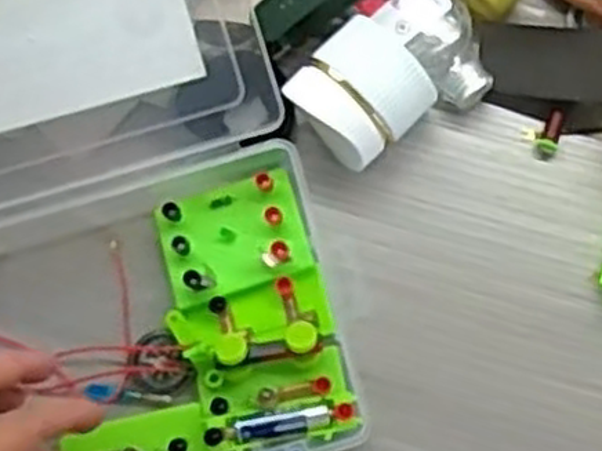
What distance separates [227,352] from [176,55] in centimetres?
15.6

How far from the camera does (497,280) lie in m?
0.524

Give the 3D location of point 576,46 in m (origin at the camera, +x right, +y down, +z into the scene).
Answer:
(0.153, -0.099, 0.529)

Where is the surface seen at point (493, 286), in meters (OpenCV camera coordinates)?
(0.104, 0.032, 0.524)

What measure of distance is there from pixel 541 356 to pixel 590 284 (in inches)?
1.83

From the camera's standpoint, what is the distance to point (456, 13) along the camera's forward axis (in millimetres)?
532

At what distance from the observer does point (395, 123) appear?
0.524 m

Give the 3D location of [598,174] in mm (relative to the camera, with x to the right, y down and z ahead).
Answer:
(167, -28, 538)

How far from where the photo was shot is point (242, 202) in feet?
1.790

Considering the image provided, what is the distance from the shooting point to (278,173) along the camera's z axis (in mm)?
541

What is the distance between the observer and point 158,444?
52.7 centimetres

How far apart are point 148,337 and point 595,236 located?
24.7 centimetres

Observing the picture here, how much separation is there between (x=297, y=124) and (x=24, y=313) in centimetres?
18.2

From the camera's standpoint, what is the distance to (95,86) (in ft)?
1.758

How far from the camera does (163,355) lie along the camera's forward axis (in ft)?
1.789

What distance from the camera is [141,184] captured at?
0.533 metres
